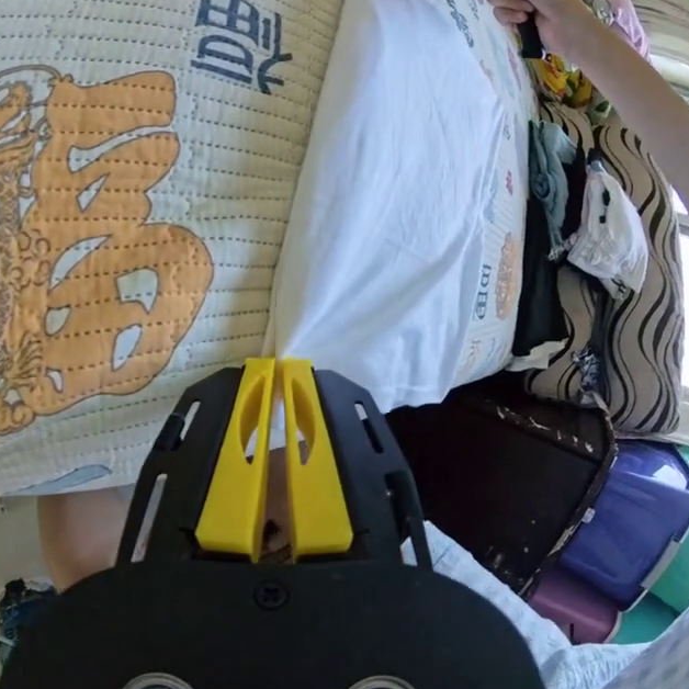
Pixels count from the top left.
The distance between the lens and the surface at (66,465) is 0.10 m.
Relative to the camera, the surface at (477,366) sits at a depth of 0.51 m.
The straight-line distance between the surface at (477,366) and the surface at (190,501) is 0.52 m.
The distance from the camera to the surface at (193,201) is 0.12 m.
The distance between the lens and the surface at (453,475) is 0.81 m.
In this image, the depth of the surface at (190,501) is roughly 0.06 m.
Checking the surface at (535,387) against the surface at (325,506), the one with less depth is the surface at (325,506).
